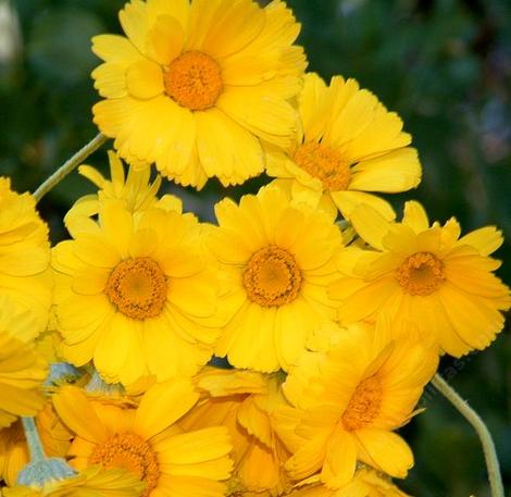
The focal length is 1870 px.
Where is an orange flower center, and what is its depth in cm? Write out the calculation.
Pixel: (137, 288)
Opposite edges: (119, 263), (158, 314)
Apparent size = sqrt((158 - 119)^2 + (314 - 263)^2) = 64 px
Real size ≈ 1.5 cm
Depth = focal length * real size / apparent size = 1870 * 1.5 / 64 = 43.8 cm
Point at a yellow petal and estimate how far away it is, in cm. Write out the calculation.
Pixel: (387, 172)
Opposite edges: (350, 182), (420, 165)
Apparent size = sqrt((420 - 350)^2 + (182 - 165)^2) = 72 px
Real size ≈ 1.8 cm
Depth = focal length * real size / apparent size = 1870 * 1.8 / 72 = 46.8 cm
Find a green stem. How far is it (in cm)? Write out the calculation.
Pixel: (70, 166)
Opposite edges: (34, 197), (103, 135)
Apparent size = sqrt((103 - 34)^2 + (197 - 135)^2) = 93 px
Real size ≈ 2.2 cm
Depth = focal length * real size / apparent size = 1870 * 2.2 / 93 = 44.2 cm
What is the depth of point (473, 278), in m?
0.441
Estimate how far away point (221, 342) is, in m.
0.434
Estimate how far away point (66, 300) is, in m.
0.426
